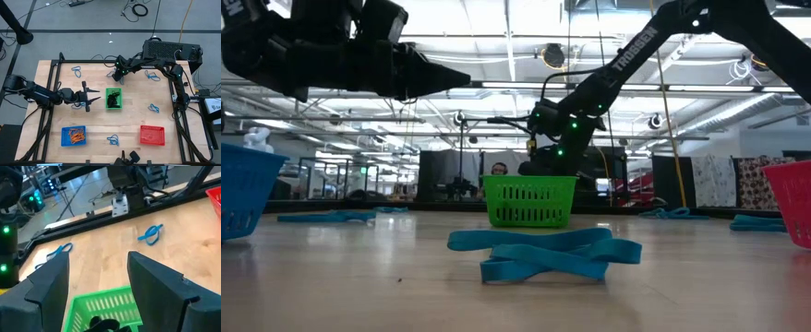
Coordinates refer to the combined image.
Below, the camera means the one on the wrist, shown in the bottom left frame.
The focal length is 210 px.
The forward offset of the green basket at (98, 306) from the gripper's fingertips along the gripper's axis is 0.139 m.
